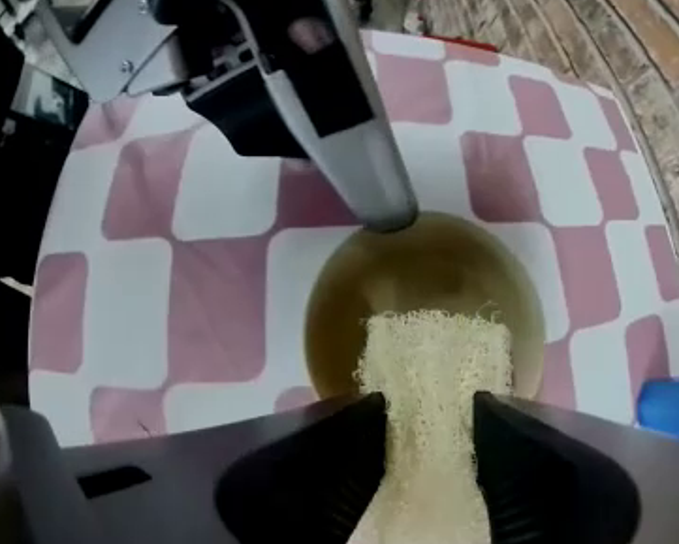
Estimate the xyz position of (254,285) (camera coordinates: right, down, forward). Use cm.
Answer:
(-5.3, 0.8, 18.4)

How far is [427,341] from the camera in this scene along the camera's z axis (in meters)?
0.113

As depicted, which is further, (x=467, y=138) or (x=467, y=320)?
(x=467, y=138)

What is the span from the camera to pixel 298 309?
0.179 metres

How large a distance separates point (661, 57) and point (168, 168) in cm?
52.7

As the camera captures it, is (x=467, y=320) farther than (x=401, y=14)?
No

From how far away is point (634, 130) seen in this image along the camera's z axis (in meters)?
0.205

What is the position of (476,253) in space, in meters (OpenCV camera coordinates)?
(0.065, -0.009, 0.125)

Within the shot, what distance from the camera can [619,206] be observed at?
0.184 meters

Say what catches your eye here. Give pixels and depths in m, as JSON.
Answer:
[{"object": "yellow scrub sponge", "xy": [429, 388], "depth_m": 0.105}]

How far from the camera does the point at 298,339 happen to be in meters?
0.176

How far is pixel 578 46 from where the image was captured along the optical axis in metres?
0.270

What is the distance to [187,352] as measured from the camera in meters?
0.178

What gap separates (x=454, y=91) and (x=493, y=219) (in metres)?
0.133

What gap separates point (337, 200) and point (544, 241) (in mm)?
161

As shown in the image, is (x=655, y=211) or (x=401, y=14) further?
(x=401, y=14)

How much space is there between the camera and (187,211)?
198mm

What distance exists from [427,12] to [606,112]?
4.880 ft
